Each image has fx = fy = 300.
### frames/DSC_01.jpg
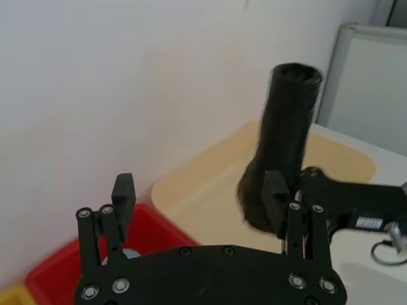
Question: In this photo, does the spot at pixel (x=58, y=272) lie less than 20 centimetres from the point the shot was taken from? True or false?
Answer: False

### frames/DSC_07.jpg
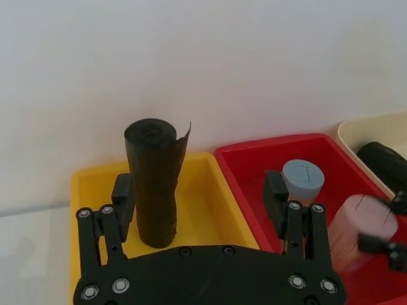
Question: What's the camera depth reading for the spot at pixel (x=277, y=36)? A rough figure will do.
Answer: Roughly 35 centimetres

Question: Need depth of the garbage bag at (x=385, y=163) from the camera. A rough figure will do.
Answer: Roughly 47 centimetres

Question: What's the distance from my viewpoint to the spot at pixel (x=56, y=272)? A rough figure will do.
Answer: Roughly 34 centimetres

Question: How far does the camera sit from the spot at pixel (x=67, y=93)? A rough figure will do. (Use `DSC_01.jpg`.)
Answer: Roughly 32 centimetres

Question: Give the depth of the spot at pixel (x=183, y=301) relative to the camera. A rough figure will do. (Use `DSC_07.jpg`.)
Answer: Roughly 10 centimetres

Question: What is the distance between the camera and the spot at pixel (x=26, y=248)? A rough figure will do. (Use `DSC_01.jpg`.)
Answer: Roughly 35 centimetres

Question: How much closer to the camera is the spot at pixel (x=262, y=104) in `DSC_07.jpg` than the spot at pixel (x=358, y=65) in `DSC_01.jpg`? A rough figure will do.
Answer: 45 centimetres

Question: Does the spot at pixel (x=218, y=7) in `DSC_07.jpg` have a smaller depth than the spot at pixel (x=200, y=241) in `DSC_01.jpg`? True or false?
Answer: True

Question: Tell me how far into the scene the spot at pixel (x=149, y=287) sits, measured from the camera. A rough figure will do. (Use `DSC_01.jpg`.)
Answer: Roughly 10 centimetres

